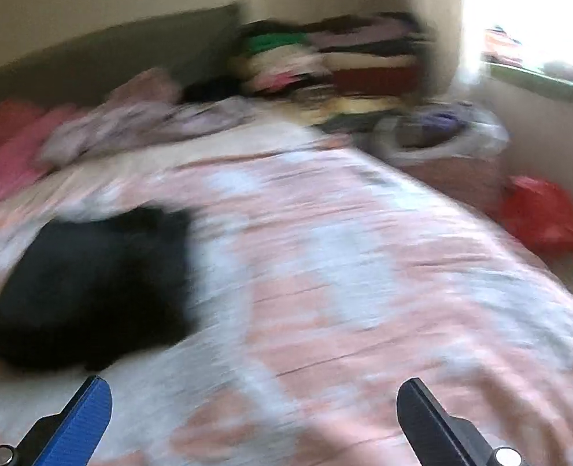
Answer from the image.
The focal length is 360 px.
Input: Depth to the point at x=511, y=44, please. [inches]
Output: around 53.1 inches
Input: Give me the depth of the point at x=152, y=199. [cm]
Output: around 56.1 centimetres
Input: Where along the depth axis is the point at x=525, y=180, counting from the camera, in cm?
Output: around 114.1 centimetres
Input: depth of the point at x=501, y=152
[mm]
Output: around 1385 millimetres
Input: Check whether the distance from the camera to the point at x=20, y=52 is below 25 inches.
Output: nope
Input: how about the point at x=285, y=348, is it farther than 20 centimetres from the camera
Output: yep
